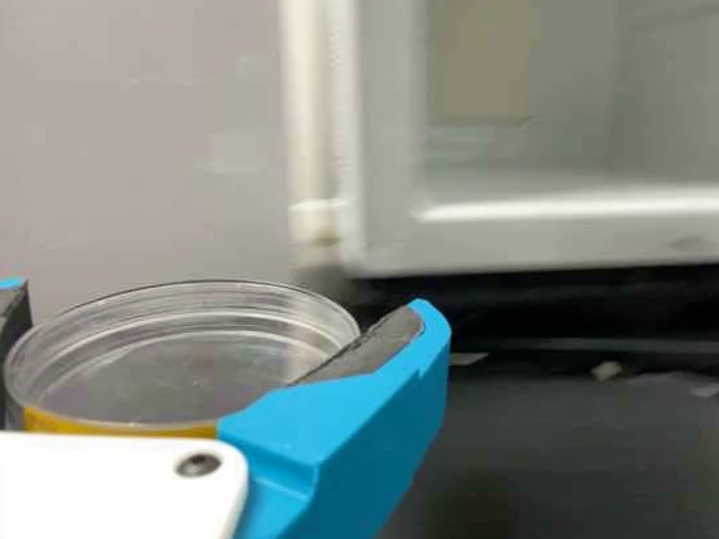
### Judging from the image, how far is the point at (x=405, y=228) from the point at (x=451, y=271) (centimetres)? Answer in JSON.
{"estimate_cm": 3.7}

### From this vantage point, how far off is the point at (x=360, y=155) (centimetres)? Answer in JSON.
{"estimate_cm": 30.1}

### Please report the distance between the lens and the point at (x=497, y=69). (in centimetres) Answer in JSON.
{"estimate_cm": 55.2}

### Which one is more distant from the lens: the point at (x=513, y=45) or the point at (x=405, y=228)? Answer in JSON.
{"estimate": "point at (x=513, y=45)"}

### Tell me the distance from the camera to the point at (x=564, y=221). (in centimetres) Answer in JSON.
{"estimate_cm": 32.0}

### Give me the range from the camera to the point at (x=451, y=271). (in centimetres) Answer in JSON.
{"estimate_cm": 32.5}

